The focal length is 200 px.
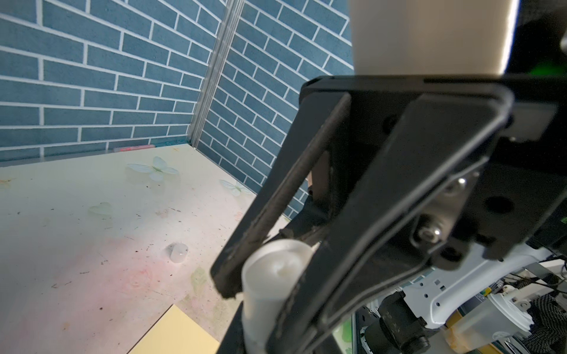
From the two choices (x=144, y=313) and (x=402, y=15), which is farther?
(x=144, y=313)

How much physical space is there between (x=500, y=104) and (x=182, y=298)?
1.291ft

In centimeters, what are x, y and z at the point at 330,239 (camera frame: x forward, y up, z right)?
(5.1, -1.1, 1.4)

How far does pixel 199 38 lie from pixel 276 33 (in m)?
0.226

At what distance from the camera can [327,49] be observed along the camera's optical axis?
22.41 inches

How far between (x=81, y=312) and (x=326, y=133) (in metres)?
0.364

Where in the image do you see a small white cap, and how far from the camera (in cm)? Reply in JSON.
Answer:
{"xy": [178, 253], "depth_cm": 37.2}

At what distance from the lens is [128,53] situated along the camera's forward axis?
1.447 feet

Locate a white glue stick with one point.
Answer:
(270, 291)

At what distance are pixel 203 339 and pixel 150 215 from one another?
0.255 metres

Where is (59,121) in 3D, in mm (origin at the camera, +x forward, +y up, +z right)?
(404, 140, -439)

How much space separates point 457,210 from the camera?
66mm

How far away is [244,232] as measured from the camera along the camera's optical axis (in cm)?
6.2

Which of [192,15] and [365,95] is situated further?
[192,15]

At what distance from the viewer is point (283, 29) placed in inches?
23.22

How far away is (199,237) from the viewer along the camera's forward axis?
0.441 m

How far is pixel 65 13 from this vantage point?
33.1 cm

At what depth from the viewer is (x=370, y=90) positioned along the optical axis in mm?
73

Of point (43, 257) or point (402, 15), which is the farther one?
point (43, 257)
